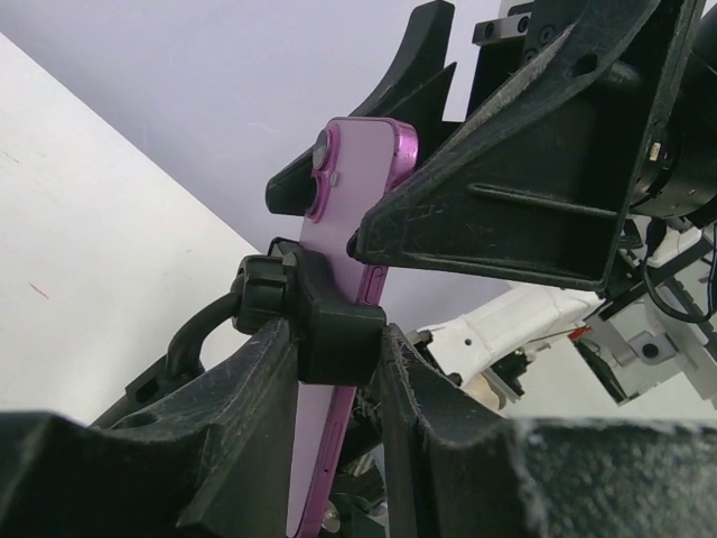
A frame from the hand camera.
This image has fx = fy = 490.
The surface at (x=502, y=146) is how far from the camera? No need to be exact. 14 cm
Which is nearer in depth, the surface at (x=459, y=43) or the surface at (x=532, y=54)? the surface at (x=532, y=54)
At what distance from the camera does the surface at (x=305, y=116) appear? No need to be exact. 64 cm
distance from the surface at (x=305, y=116) to the surface at (x=415, y=211)? No need to be exact. 54 cm
Compare the surface at (x=422, y=185) with the surface at (x=137, y=182): which one is closer to the camera? the surface at (x=422, y=185)
Does the gap between the lens and the surface at (x=415, y=211) exceed 20 cm? no
